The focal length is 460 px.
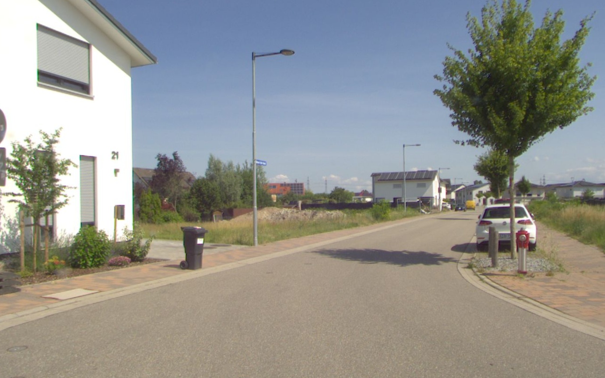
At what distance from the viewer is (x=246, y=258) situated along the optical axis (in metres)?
12.5

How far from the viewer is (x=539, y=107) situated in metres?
10.5

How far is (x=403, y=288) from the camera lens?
864cm

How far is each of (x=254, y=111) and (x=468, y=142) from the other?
283 inches

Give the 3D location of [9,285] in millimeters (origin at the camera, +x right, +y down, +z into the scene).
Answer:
(-4834, 1535, 7467)

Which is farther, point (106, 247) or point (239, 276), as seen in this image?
point (106, 247)

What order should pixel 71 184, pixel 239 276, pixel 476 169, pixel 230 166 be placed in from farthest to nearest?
1. pixel 230 166
2. pixel 476 169
3. pixel 71 184
4. pixel 239 276

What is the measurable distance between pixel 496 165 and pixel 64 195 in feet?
112

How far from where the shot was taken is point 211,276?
964cm

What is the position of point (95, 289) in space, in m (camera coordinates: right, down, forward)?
(-3.65, 1.70, 7.99)

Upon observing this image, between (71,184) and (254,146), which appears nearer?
(71,184)

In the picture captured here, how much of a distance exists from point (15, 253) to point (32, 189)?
1.97 meters

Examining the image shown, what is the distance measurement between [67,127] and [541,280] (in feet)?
38.9

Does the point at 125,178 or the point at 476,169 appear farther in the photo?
the point at 476,169

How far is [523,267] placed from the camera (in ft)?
31.7

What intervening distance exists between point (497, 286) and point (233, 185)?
63.6 m

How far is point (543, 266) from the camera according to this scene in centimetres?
1039

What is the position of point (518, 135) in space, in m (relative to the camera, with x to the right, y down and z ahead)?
(5.08, -1.20, 11.01)

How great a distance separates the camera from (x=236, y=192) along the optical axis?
70745 mm

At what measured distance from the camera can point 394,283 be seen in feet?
30.2

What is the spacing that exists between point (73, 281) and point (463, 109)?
974cm

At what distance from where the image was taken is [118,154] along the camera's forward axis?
13.7 meters

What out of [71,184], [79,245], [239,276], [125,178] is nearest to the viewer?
[239,276]
